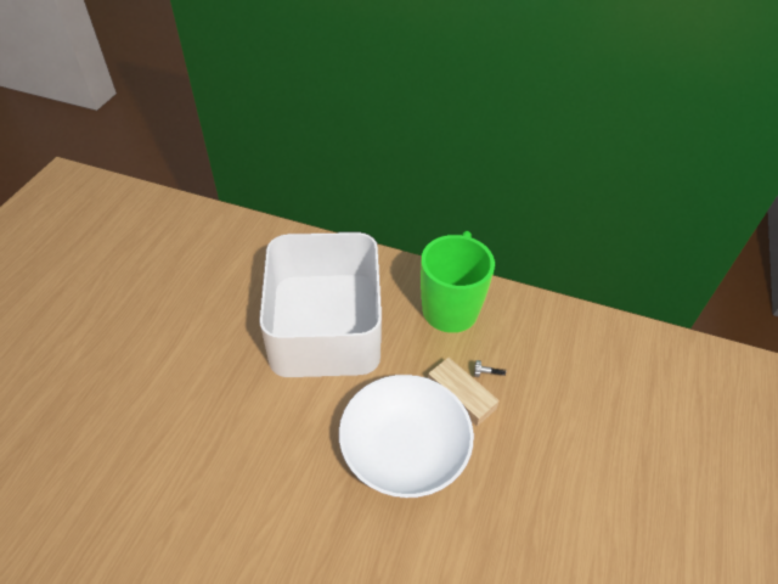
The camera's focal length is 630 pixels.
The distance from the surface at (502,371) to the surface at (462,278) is 13.1 cm.
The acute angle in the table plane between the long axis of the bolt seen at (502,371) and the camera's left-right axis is 9 degrees.
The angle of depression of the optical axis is 50 degrees.
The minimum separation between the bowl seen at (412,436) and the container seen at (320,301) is 3.1 cm.
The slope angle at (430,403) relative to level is 43 degrees.
